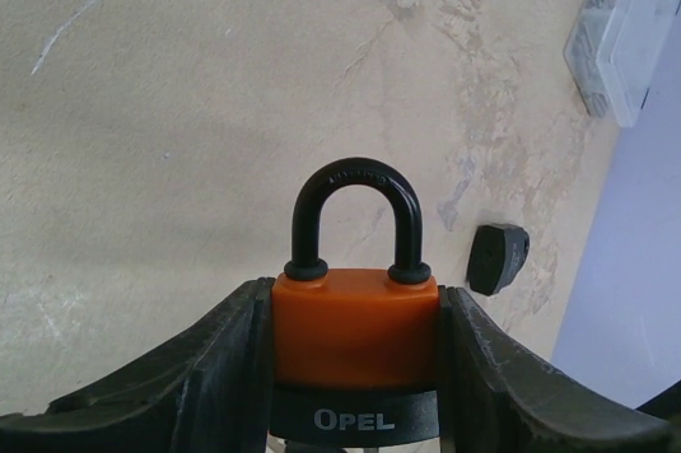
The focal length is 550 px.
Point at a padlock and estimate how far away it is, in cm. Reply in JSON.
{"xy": [354, 316], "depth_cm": 12.8}
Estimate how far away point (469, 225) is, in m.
0.439
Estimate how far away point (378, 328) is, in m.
0.129
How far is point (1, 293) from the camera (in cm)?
18.8
